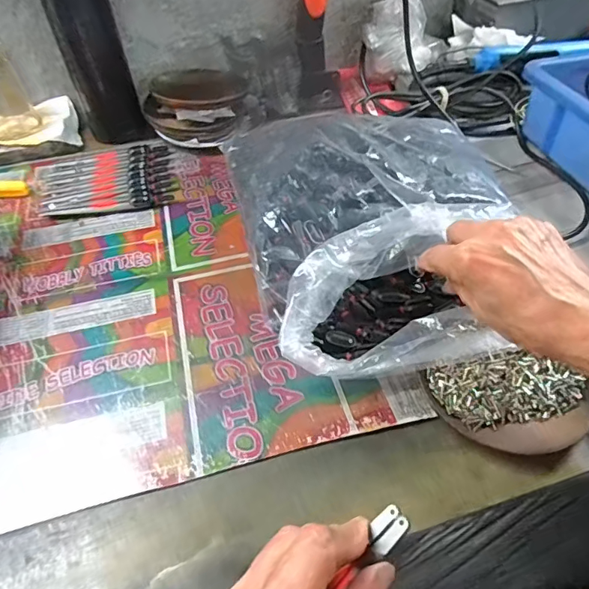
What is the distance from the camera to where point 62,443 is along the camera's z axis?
0.33 metres

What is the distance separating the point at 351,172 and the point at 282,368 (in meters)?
0.18

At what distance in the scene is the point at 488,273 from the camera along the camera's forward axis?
0.915 ft

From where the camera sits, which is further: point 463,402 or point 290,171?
point 290,171

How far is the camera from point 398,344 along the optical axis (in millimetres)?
334

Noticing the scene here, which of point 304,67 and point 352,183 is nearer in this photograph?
point 352,183

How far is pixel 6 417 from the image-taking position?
1.113ft

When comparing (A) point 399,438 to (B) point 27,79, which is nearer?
(A) point 399,438

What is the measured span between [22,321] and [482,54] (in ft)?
1.88

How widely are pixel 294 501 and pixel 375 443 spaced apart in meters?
0.07

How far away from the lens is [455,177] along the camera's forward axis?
16.98 inches

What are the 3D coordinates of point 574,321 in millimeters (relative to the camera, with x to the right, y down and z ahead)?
(150, 15, 258)

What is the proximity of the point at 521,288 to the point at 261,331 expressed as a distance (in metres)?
0.19

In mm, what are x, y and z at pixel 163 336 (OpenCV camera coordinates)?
(-104, 33, 384)

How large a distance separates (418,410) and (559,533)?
103 mm

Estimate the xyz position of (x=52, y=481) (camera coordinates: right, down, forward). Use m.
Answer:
(-0.155, 0.119, 0.307)

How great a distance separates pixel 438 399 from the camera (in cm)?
32.4

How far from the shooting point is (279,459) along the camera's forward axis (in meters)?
0.31

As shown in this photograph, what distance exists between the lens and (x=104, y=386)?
1.161ft

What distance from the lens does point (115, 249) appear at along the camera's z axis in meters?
0.45

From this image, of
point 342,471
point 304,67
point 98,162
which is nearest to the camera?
point 342,471

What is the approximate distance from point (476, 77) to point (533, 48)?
71mm

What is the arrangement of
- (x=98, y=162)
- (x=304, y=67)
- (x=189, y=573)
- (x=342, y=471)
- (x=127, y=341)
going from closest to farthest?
(x=189, y=573) < (x=342, y=471) < (x=127, y=341) < (x=98, y=162) < (x=304, y=67)
